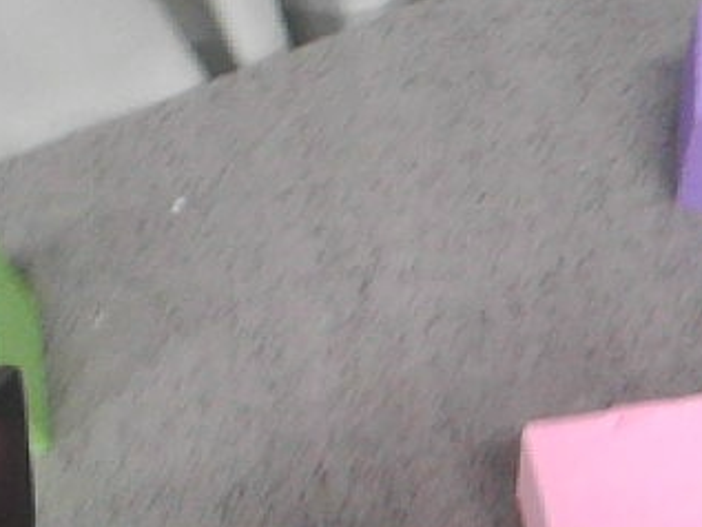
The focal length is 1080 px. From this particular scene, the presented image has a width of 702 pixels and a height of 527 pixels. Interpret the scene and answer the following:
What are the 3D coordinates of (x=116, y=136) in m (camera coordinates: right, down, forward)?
(-0.100, -0.054, 0.467)

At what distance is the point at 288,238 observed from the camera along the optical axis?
17.03 inches

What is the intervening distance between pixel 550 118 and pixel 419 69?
63mm

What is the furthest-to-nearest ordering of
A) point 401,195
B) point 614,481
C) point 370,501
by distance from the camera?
point 401,195
point 370,501
point 614,481

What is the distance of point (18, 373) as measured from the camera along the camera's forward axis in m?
0.10

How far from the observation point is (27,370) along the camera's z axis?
39.0cm

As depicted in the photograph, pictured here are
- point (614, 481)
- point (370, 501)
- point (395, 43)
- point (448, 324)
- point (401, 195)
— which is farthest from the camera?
point (395, 43)

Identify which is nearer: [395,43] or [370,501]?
[370,501]

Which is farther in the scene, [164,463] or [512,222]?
[512,222]

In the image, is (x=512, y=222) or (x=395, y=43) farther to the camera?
(x=395, y=43)

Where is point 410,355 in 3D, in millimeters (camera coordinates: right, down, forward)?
(22, 34, 401)

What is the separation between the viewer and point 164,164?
457 millimetres

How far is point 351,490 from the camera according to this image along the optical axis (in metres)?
0.38

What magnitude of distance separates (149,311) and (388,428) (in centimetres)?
10.4

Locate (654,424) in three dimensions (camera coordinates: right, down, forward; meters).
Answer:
(0.088, 0.046, 0.315)

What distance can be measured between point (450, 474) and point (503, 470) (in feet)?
0.06

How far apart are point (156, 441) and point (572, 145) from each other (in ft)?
0.66

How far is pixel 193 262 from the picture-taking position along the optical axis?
0.43m

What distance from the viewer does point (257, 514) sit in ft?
1.24

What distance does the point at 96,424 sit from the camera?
40.0cm

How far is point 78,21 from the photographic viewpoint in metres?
0.43

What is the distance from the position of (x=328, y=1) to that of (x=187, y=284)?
159 millimetres

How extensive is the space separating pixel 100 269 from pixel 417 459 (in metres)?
0.15
